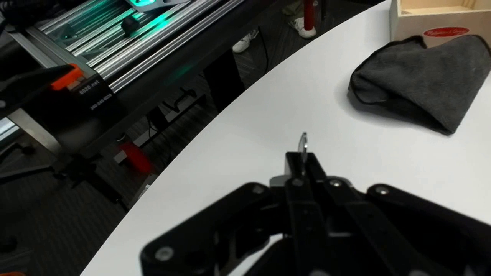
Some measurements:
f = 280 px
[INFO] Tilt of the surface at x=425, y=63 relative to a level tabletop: 10°
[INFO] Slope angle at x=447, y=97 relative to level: 29°
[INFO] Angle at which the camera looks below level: 49°
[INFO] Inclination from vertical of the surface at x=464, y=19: 0°
